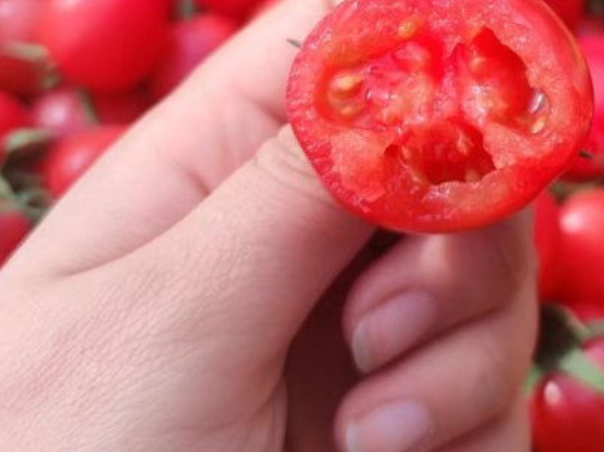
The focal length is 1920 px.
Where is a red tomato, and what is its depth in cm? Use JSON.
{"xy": [439, 100], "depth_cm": 21.4}
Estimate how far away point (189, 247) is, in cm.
21.6
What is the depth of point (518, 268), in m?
0.240
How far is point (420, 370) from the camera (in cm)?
23.3
